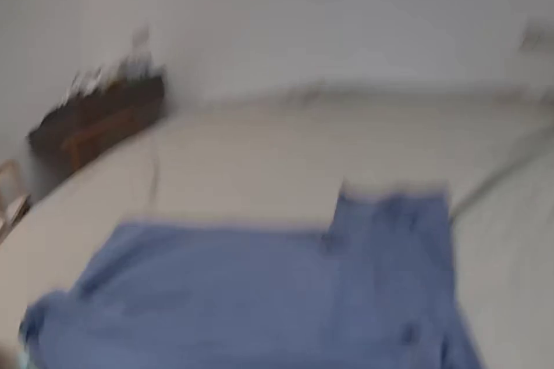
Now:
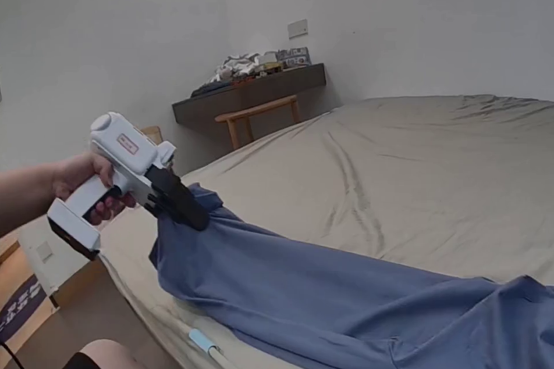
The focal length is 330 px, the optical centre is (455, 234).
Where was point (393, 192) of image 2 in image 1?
[183, 197]
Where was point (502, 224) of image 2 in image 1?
[262, 214]
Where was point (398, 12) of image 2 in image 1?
[230, 10]
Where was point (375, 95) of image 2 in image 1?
[211, 97]
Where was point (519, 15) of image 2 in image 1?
[343, 2]
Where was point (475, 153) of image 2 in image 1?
[271, 147]
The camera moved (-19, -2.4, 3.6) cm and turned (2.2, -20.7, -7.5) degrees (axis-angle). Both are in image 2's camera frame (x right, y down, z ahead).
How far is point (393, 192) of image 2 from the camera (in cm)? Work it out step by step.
Match in image 1: (183, 197)
Lens distortion: too large to triangulate
Depth by eye ≈ 63.0 cm
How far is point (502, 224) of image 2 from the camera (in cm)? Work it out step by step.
Match in image 1: (262, 214)
Lens distortion: too large to triangulate
Depth by eye ≈ 51.1 cm
